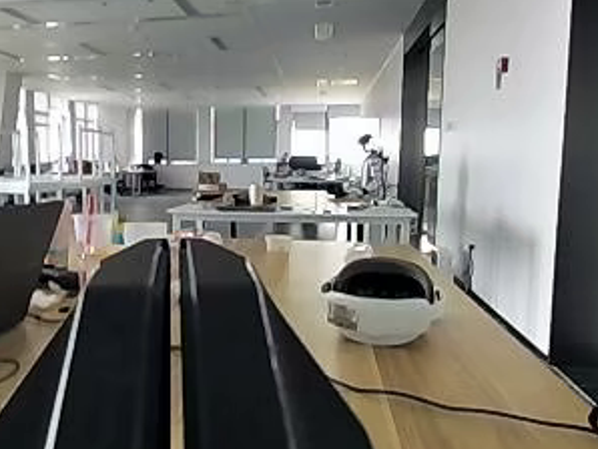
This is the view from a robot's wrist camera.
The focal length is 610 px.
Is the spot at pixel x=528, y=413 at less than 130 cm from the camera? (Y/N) Y.
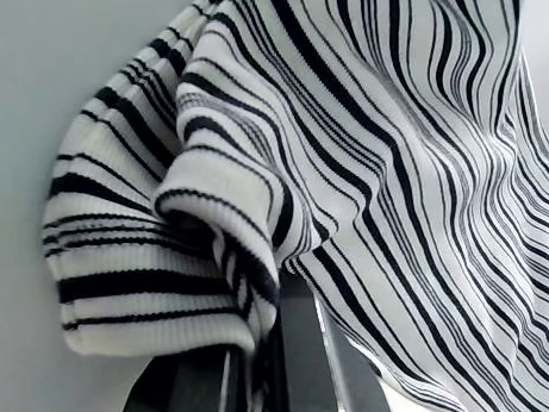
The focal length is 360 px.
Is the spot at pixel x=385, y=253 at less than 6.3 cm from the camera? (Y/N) N.
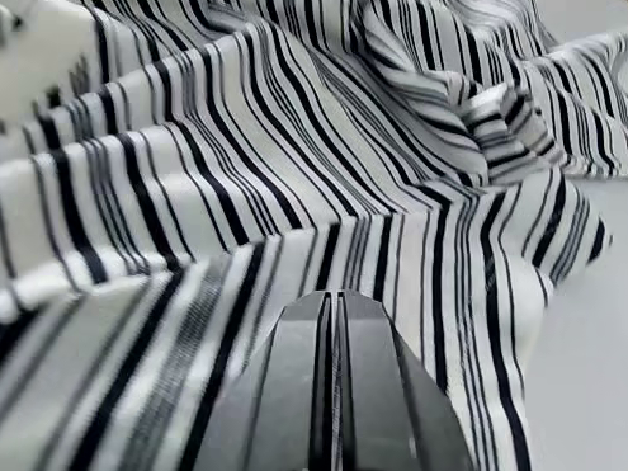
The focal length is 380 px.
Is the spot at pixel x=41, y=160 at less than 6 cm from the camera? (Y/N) N.
